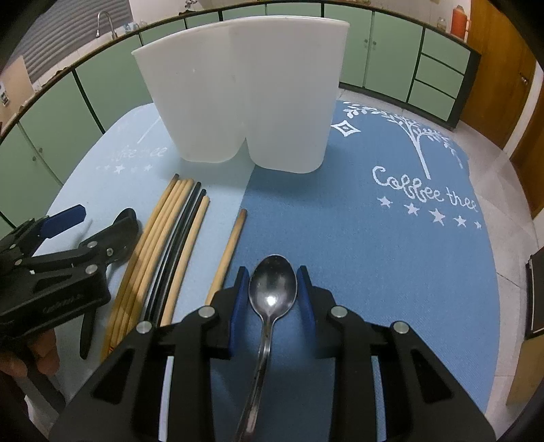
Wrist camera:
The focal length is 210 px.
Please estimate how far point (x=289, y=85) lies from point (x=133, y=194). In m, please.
0.170
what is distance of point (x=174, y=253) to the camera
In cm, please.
13.4
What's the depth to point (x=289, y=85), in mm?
102
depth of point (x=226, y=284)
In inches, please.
4.9
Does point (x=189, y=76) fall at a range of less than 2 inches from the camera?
no
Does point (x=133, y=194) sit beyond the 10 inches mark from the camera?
no
